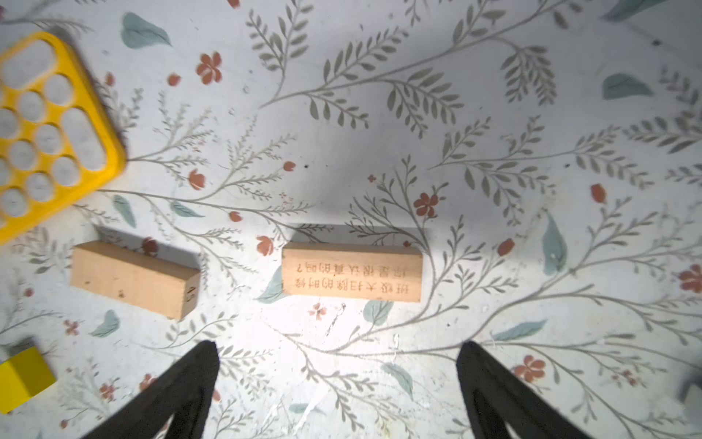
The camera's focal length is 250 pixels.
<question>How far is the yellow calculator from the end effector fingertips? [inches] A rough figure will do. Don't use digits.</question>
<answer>Seven inches</answer>
